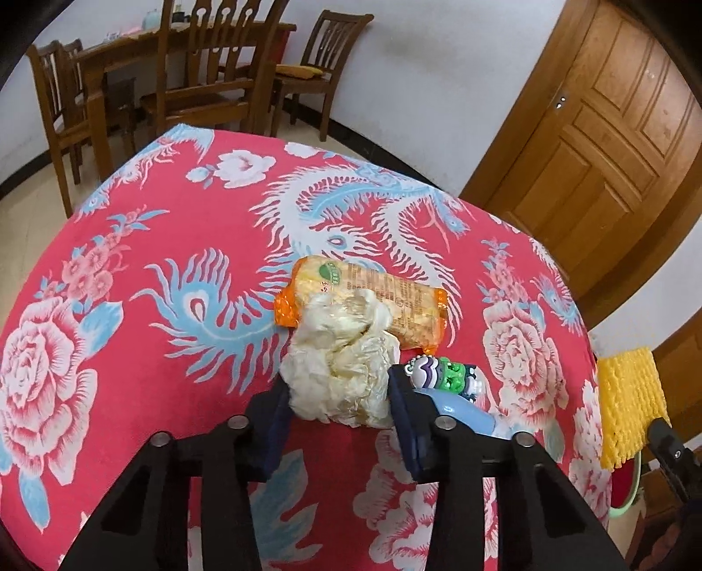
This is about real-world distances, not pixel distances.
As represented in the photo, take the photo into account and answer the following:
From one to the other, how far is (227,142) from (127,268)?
192 mm

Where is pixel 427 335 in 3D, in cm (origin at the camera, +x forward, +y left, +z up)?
(15.2, -4.8, -2.0)

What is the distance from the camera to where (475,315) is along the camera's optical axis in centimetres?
19.5

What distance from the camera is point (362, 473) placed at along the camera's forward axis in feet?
0.367

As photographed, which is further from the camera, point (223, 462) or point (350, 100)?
point (350, 100)

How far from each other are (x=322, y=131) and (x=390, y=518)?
1.816 meters

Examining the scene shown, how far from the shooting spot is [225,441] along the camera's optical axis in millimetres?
66

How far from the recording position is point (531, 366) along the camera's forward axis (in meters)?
0.183

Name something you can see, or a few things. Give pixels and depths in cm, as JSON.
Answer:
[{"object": "red tablecloth", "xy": [154, 308], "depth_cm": 12.7}, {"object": "crumpled tissue", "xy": [340, 374], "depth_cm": 9.9}]

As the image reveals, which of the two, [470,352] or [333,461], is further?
[470,352]

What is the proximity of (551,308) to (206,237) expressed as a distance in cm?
34.2

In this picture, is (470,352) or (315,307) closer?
(315,307)

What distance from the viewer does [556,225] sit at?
1086 millimetres

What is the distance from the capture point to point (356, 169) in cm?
27.2

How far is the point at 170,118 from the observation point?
57.5 cm

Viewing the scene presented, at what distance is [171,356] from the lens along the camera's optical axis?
116 mm

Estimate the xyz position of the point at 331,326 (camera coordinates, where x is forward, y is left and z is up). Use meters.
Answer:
(0.103, 0.005, -0.010)

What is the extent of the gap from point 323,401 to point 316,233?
5.16 inches
